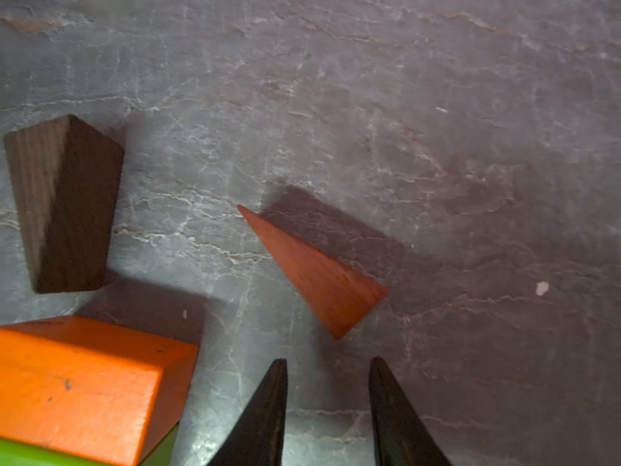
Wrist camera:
**Question:** How far is point <136, 157> to point <434, 70>? Use centimeters.
**Answer:** 16.3 cm.

**Question:** How far is point <202, 247> to point <61, 247>? Use centimeters.
**Answer:** 5.0 cm.

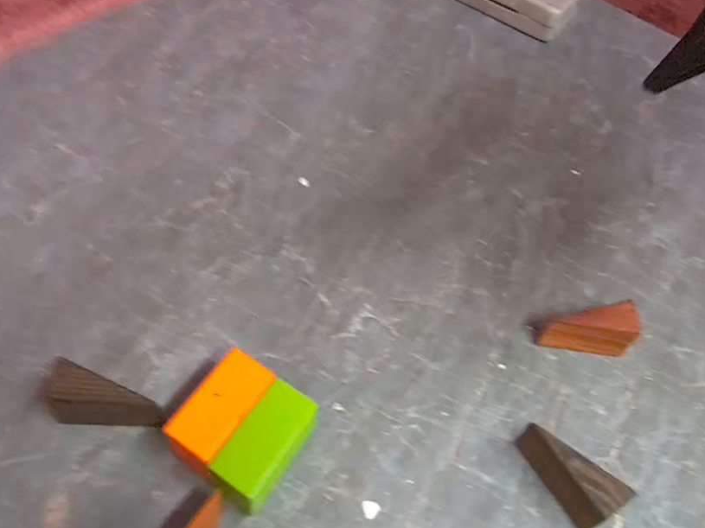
**Question:** How far is point <448, 377> to point <296, 481>? Use centimeters.
**Answer:** 11.6 cm.

**Question:** How far is point <559, 438> to point <242, 474>? Use centimeters.
**Answer:** 19.5 cm.

